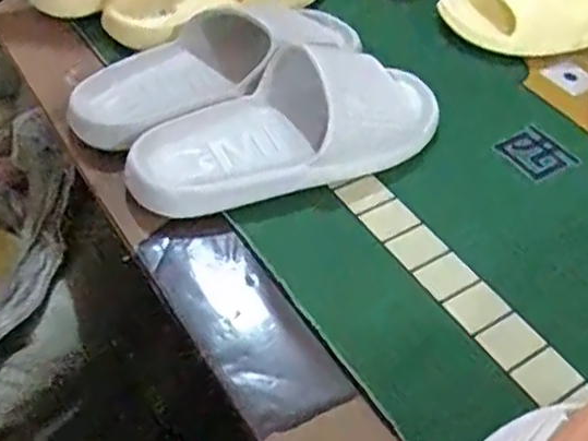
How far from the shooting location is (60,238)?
0.614 m

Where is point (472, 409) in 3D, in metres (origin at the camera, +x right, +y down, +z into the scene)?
(0.110, 0.116, 0.425)

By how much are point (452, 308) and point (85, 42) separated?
44.1 cm

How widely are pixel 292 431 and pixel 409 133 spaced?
26.5cm

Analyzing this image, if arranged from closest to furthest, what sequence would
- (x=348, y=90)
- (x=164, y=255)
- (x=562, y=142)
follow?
(x=164, y=255)
(x=348, y=90)
(x=562, y=142)

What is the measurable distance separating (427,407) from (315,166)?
7.51 inches

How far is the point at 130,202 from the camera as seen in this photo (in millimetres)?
513

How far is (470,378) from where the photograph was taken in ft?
1.411

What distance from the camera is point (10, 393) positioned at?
528 mm

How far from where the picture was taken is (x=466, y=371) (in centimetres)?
43.2

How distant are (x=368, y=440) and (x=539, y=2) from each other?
0.473 meters

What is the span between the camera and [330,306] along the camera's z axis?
1.531 feet

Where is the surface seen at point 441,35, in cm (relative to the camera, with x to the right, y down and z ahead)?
(14.8, -18.6, 69.7)

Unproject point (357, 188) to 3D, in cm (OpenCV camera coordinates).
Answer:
(4.8, -2.5, 52.9)

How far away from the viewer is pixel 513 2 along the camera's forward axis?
682 mm

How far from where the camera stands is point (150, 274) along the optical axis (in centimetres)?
47.3

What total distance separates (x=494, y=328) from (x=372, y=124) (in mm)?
181

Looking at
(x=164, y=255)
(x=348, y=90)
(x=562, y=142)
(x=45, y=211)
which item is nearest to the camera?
(x=164, y=255)

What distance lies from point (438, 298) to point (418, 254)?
41 mm

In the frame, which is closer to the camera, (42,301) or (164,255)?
(164,255)

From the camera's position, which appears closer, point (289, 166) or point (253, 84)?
point (289, 166)

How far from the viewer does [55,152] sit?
0.675m
